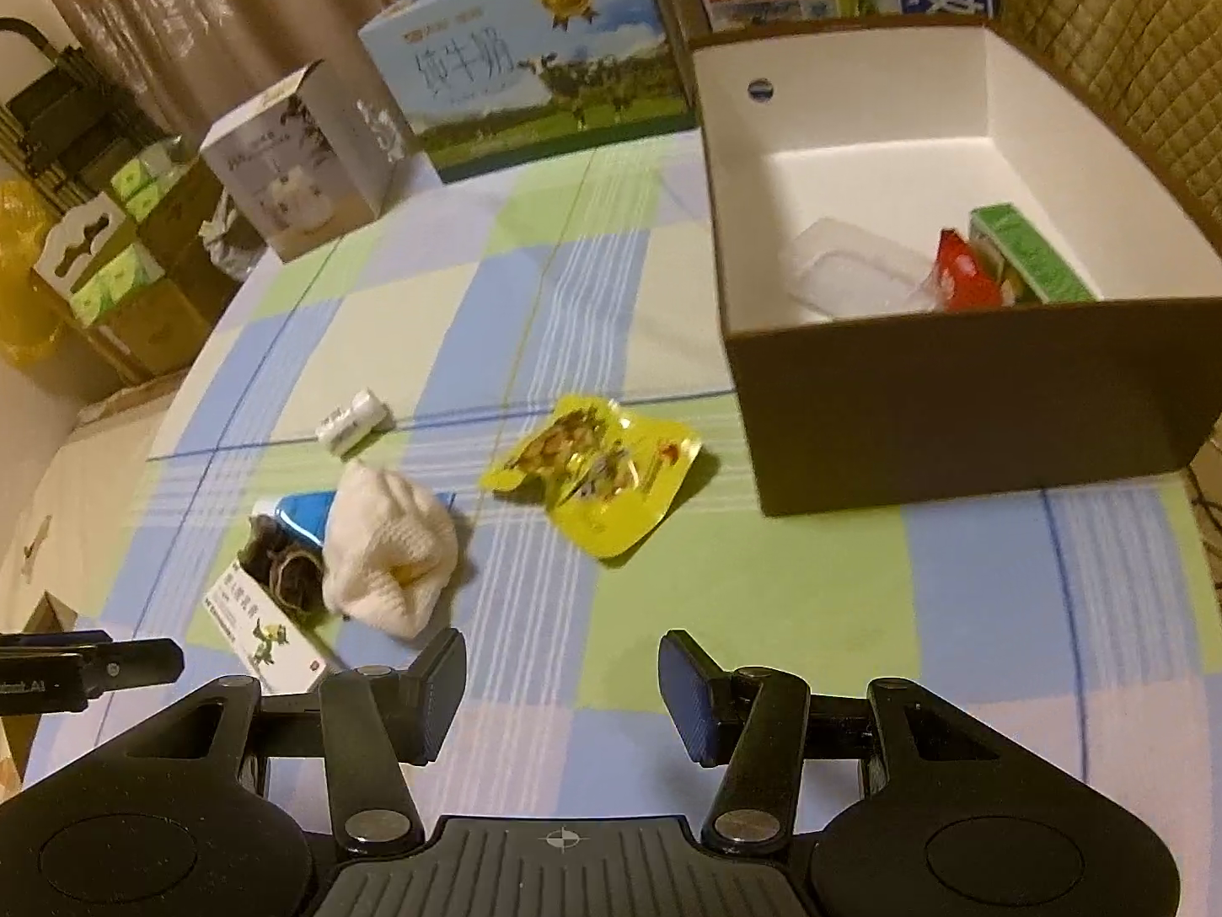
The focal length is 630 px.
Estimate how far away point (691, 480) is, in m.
0.313
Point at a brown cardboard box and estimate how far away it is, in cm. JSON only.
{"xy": [897, 125], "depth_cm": 39.2}
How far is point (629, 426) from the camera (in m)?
0.328
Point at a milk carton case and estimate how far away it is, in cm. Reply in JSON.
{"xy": [542, 52], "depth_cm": 46.6}
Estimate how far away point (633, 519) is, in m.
0.305
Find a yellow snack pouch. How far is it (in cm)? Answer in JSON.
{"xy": [612, 467], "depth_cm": 32.0}
